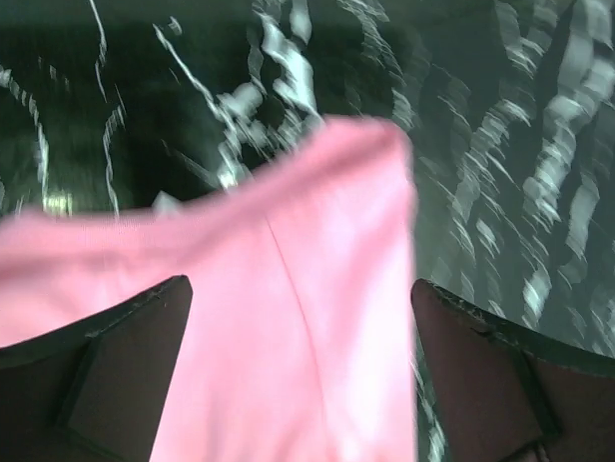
Operator: How far off is the point at x=152, y=256 from whoever took this picture? Report lengths in centimeters. Round it.
Robot: 20 cm
Operator: Out of the point at x=455, y=454 and the point at x=394, y=358, which is closer in?
Robot: The point at x=455, y=454
Operator: Say which is nearer to the lens: the point at x=515, y=47 or the point at x=365, y=398.
Robot: The point at x=515, y=47
Operator: Find the distance between the point at x=496, y=292 and the camera. Report lengths in centimeters. Round it.
Robot: 29 cm
Operator: Depth to the point at x=412, y=282, please. Report lengths in centimeters. Round it.
Robot: 26 cm
Operator: What's the distance between the point at x=455, y=454 and the point at x=394, y=358? Report lengths in centimeters. Round it.
Robot: 17 cm
